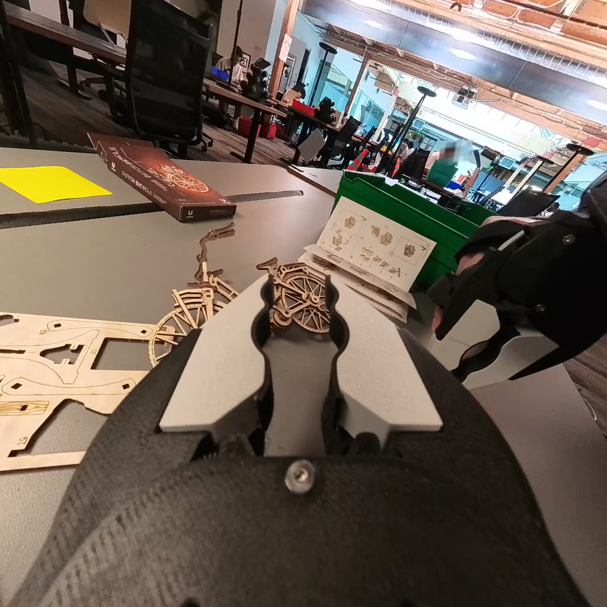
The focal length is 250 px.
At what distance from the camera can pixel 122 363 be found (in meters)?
0.162

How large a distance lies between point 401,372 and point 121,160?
17.49 inches

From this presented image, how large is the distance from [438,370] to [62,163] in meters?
0.472

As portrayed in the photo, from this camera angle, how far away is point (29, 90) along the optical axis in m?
2.520

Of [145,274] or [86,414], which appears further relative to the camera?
[145,274]

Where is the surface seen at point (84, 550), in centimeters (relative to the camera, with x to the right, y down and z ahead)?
(-3.7, 4.1, 4.2)

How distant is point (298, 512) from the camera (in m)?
0.045

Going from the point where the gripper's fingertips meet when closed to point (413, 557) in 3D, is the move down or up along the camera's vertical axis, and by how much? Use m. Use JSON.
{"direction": "down", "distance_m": 0.056}

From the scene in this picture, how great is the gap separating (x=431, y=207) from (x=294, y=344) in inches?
20.11

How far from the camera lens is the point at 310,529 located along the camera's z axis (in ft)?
0.143

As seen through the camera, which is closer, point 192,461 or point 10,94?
point 192,461

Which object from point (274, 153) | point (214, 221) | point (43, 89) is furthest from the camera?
point (274, 153)

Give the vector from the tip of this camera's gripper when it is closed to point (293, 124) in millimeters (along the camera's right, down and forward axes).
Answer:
(-180, -3315, 4591)

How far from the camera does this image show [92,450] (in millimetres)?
61

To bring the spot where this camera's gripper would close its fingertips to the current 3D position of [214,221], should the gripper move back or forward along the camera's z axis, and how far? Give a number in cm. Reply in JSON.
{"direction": "forward", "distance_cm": 20.0}

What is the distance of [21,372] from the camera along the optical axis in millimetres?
137

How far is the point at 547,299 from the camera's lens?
0.157 metres

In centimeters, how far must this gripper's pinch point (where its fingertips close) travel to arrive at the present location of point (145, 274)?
16.1

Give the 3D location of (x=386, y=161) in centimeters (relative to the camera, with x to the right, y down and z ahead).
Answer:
(151.7, -260.8, 467.3)

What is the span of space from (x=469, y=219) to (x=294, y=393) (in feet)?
4.080

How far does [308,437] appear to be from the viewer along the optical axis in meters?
0.169

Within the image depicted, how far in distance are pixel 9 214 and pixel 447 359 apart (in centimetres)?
39.1

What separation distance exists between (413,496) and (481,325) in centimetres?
16.7

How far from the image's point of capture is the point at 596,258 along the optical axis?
14.2 cm

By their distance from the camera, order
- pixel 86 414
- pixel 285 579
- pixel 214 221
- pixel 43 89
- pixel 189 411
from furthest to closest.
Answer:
pixel 43 89 > pixel 214 221 > pixel 86 414 > pixel 189 411 > pixel 285 579

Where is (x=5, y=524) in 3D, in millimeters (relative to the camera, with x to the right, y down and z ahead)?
(-116, 86, 99)
